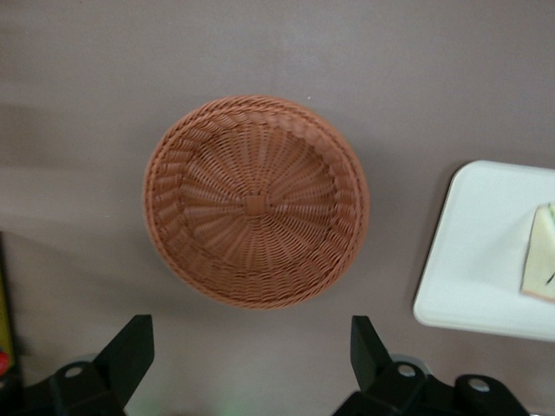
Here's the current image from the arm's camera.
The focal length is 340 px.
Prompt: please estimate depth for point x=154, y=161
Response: approx. 41.6 centimetres

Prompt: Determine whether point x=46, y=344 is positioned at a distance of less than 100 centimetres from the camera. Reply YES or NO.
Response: YES

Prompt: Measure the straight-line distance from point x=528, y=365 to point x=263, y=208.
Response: approx. 52.3 centimetres

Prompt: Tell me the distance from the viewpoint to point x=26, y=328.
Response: approx. 58.7 centimetres

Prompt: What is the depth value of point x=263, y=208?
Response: approx. 47.9 centimetres

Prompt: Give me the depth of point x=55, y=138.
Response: approx. 47.0 centimetres

